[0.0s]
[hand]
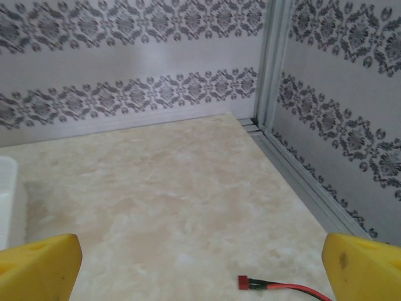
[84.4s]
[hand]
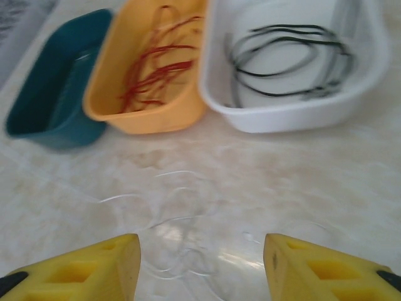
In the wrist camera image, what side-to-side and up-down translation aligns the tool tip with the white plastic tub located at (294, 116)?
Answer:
Right by 0.084 m / up by 0.007 m.
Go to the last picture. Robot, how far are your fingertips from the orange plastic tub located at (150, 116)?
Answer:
Roughly 0.203 m.
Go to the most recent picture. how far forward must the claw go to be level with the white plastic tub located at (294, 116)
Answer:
Roughly 0.142 m.
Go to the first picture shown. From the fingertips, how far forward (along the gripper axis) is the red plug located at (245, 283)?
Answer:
Roughly 0.106 m.
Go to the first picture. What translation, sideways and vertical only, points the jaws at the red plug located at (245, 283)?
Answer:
Right by 0.048 m / down by 0.167 m.
